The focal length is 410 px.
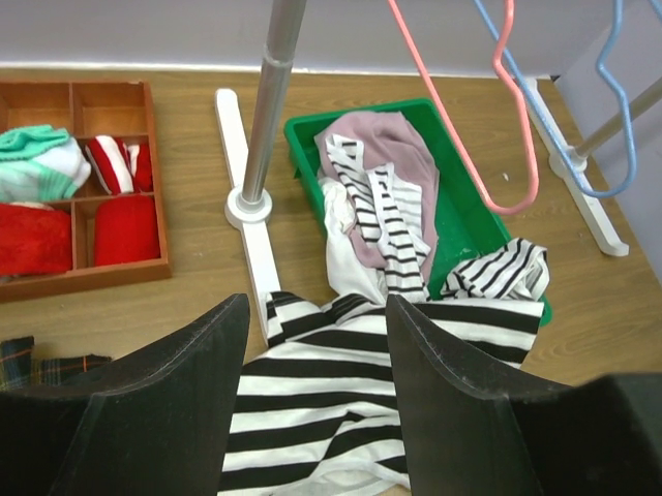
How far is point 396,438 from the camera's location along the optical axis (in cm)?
43.5

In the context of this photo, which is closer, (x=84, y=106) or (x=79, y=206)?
(x=79, y=206)

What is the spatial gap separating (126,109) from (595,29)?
82.8 cm

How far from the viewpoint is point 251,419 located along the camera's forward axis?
16.26 inches

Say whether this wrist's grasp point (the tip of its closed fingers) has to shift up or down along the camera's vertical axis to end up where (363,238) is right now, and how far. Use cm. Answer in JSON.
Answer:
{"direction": "up", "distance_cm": 3.7}

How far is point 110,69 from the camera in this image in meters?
0.576

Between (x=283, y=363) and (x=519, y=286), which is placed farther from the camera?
(x=519, y=286)

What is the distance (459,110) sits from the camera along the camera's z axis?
725 millimetres

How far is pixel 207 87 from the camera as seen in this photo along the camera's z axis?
60.3 centimetres

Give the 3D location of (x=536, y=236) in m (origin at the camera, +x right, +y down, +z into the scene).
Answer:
(0.329, -0.027, 0.655)

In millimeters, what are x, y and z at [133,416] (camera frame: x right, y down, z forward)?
(-32, 27, 65)

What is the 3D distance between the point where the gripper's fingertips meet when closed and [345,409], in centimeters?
30.1

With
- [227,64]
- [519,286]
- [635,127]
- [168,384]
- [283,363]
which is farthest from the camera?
[635,127]

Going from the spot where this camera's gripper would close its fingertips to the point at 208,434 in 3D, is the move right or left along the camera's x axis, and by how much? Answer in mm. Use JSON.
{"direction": "left", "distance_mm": 25}

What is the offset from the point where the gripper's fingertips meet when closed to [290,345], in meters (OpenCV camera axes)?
(-0.039, 0.079, 0.276)

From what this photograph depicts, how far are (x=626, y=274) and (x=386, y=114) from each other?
0.487 metres

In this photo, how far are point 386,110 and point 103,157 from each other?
1.243 ft

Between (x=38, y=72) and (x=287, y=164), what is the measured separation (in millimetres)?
358

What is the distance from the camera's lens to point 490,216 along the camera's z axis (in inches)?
22.37

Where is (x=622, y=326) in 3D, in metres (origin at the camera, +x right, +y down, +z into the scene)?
(0.452, 0.115, 0.628)

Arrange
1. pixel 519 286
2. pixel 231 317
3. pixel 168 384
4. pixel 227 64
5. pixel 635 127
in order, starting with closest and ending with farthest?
pixel 168 384 → pixel 231 317 → pixel 519 286 → pixel 227 64 → pixel 635 127

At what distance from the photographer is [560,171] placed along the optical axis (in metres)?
0.715

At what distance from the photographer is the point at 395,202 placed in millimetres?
545

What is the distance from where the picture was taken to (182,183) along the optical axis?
1.744 ft

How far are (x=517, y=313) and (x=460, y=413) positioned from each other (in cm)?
39.2

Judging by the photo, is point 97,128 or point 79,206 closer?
point 79,206

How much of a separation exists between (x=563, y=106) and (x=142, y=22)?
767 millimetres
